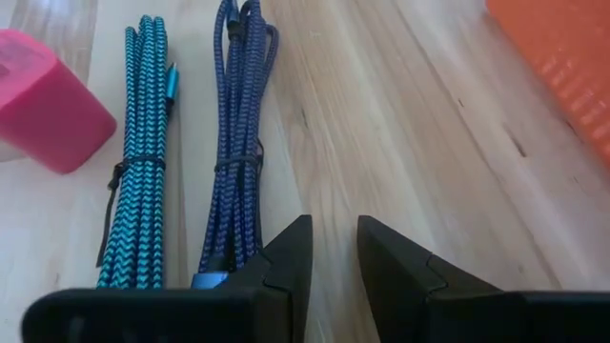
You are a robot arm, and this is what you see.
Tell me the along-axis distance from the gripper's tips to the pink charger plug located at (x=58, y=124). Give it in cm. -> approx. 1.3 cm
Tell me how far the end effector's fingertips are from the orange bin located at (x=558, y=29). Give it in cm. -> approx. 12.0 cm
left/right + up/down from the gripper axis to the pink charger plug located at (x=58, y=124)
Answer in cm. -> 9.9 cm to the left, then 3.4 cm up
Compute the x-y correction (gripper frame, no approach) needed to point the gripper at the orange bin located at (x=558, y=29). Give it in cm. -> 9.1 cm to the right, then 6.7 cm up
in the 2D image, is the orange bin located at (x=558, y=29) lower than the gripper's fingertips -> no
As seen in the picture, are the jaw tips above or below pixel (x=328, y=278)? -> above
